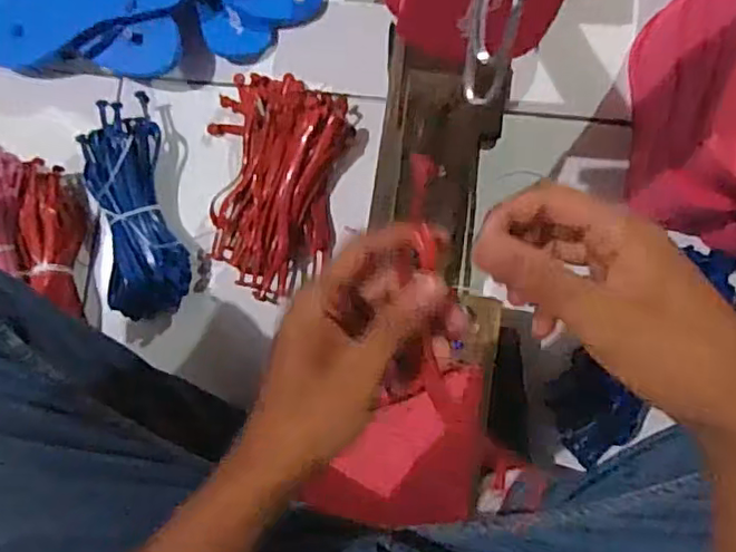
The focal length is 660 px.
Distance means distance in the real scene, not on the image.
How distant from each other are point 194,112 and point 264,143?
9.7 centimetres

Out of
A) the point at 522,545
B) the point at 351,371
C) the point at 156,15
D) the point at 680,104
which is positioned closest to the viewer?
the point at 351,371

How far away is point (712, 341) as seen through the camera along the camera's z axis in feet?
0.86

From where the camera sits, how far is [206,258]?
0.68m

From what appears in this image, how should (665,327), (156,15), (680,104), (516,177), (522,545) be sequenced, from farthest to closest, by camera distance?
(516,177), (156,15), (680,104), (522,545), (665,327)

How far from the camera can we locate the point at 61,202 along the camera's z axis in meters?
0.66

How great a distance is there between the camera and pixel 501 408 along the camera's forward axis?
603mm

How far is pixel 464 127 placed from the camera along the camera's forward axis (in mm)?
520

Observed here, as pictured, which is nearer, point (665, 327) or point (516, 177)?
point (665, 327)

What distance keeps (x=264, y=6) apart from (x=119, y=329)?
0.38 m

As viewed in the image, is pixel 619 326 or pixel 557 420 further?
pixel 557 420

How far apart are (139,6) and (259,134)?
174 millimetres

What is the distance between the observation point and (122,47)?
2.117 feet

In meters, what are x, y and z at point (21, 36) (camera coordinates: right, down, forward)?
(-0.372, -0.257, 0.661)

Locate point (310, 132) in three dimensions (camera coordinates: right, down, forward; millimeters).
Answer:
(-59, -146, 647)

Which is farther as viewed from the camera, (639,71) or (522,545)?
(639,71)

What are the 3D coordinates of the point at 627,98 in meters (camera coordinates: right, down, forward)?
(0.270, -0.188, 0.691)

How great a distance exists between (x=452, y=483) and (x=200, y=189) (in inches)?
15.05

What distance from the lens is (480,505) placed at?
585 mm

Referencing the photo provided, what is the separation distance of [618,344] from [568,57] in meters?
0.52

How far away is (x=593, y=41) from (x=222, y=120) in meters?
0.41

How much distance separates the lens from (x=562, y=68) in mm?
702

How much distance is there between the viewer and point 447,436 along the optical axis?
57.8 cm
